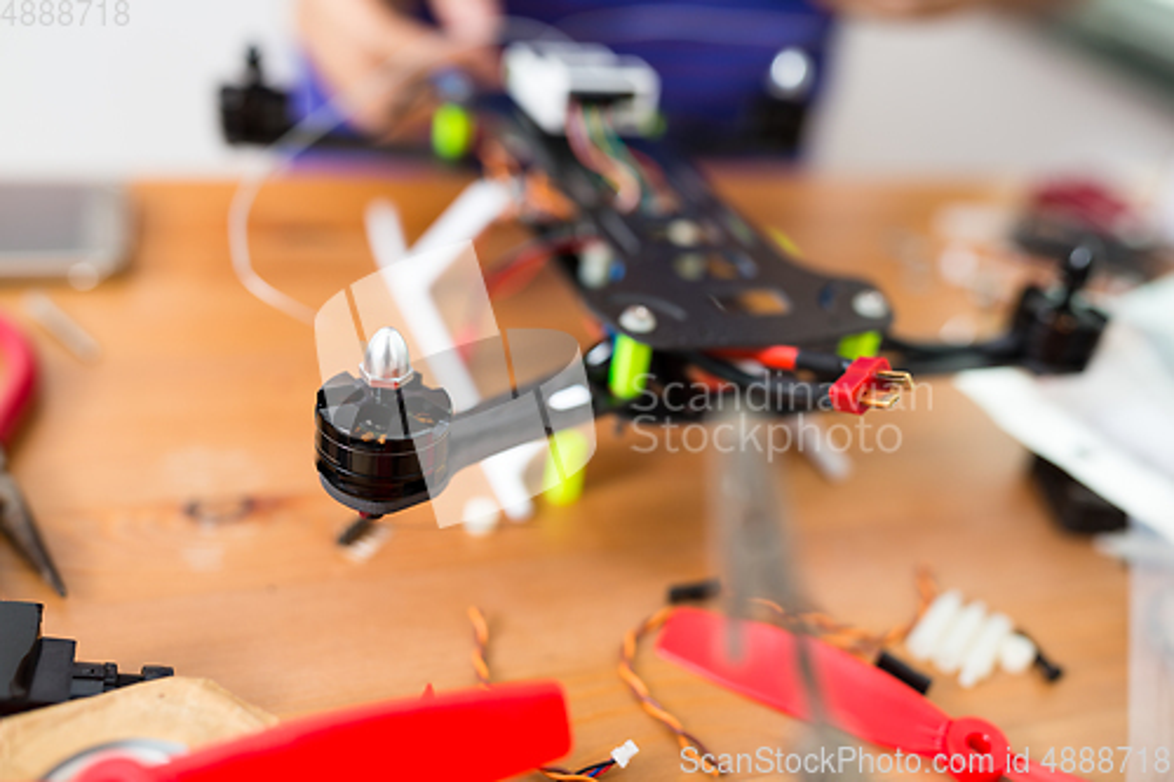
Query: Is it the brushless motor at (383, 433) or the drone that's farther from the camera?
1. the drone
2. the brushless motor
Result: 1. the drone
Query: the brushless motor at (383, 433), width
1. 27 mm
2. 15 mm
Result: 1. 27 mm
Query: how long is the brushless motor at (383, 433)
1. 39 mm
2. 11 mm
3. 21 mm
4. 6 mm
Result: 1. 39 mm
